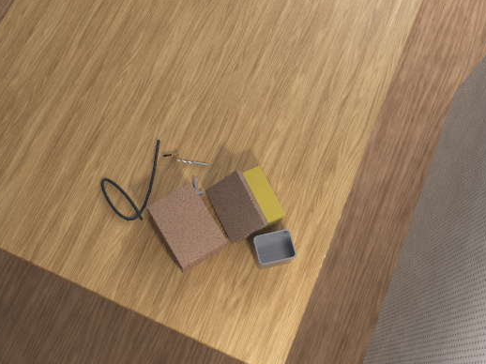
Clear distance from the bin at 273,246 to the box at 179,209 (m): 0.047 metres
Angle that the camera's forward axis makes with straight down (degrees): 18 deg
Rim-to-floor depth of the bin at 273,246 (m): 0.044 metres
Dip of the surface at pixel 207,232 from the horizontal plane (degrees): 0 deg
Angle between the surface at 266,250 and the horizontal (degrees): 0 deg
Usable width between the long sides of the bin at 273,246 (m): 0.048 metres
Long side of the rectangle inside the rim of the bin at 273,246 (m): 0.063 metres
